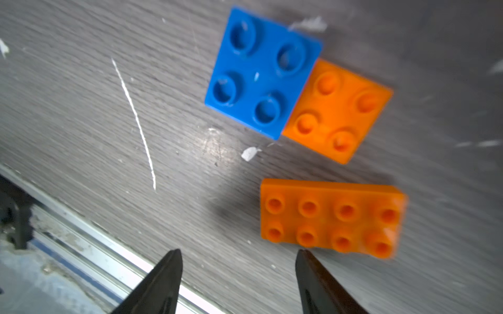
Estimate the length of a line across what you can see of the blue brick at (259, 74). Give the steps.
Real span ~ 3.0 cm
Edge pixels: (217, 56), (301, 92)
Apparent span = sqrt((301 - 217)**2 + (92 - 56)**2) = 91 px
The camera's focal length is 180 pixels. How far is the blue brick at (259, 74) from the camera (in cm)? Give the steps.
Distance from the camera = focal length * real span / apparent span = 180 * 3.0 / 91 = 5.9 cm
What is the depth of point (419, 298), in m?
0.09
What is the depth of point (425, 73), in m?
0.07
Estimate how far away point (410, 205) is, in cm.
8.3
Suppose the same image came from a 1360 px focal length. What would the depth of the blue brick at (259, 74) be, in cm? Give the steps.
Distance from the camera = focal length * real span / apparent span = 1360 * 3.0 / 91 = 44.8 cm
